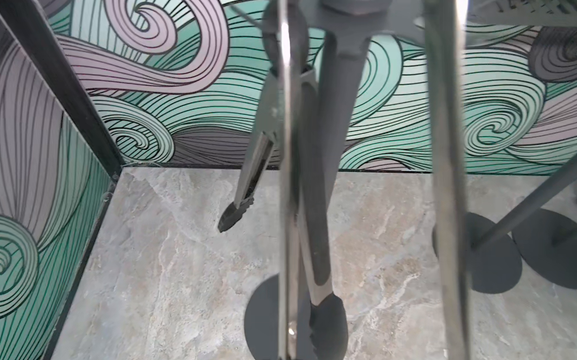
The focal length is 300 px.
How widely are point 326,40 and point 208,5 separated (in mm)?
350

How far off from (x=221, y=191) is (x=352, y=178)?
257mm

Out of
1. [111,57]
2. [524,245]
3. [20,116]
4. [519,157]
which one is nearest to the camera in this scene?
[20,116]

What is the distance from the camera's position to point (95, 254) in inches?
18.79

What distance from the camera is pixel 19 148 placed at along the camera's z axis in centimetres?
40.3

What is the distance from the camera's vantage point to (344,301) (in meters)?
0.452

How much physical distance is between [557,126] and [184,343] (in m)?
0.709

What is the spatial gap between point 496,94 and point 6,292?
77.3cm

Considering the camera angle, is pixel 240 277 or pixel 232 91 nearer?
pixel 240 277

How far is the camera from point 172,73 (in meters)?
0.485

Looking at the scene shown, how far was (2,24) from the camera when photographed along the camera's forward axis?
1.259 ft

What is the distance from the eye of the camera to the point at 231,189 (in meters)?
0.567

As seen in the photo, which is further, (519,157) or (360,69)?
(519,157)

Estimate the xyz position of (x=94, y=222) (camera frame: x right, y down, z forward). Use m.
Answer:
(-0.376, 0.077, 0.558)

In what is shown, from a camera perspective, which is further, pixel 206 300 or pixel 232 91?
pixel 232 91

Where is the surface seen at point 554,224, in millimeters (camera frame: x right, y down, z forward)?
(473, 75, 542)

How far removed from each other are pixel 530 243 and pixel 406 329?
0.912 feet

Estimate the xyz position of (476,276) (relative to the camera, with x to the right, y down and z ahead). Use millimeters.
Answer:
(305, 148, 485)

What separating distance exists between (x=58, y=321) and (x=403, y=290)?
21.68 inches

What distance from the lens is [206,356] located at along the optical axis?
39.7cm

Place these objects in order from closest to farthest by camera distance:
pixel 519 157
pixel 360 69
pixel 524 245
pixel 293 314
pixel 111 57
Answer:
pixel 293 314 → pixel 360 69 → pixel 111 57 → pixel 524 245 → pixel 519 157

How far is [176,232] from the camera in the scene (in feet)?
1.670

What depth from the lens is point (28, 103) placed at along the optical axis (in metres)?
0.419
